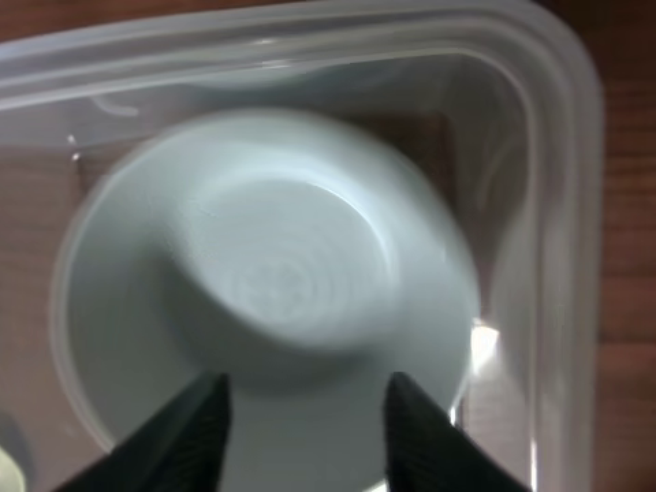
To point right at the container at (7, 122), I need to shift 136mm to the left and 38mm up.
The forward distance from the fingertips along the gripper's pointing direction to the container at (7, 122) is 133mm.
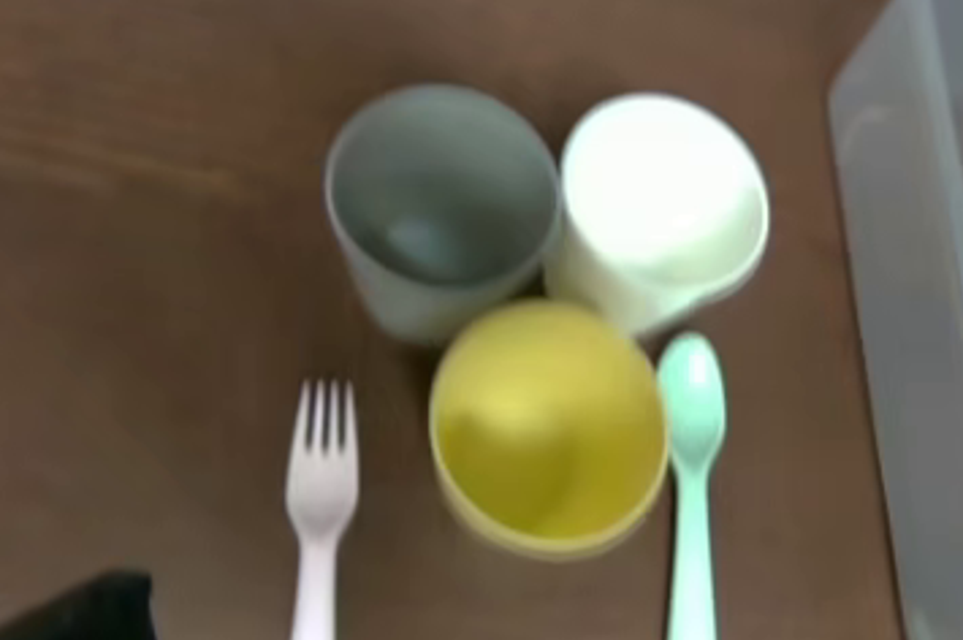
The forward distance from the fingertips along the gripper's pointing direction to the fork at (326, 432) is 210mm.
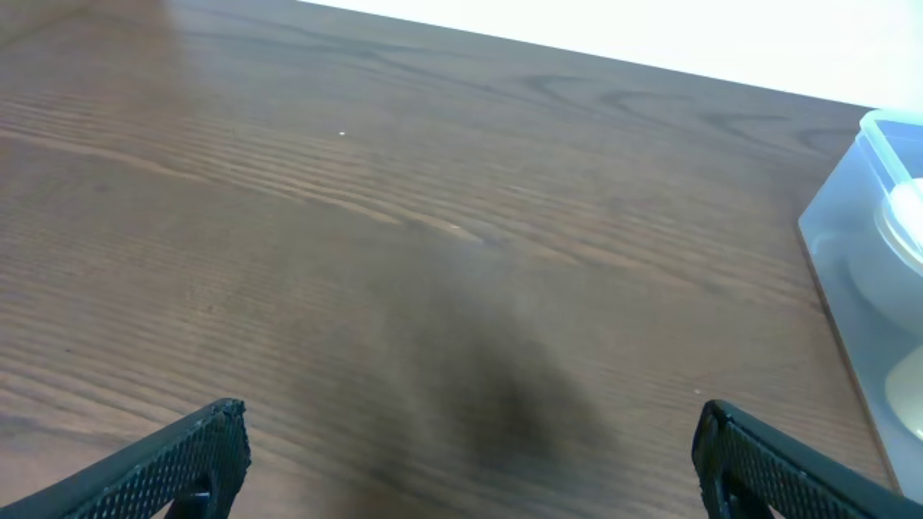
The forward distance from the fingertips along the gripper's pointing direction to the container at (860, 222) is 223mm.
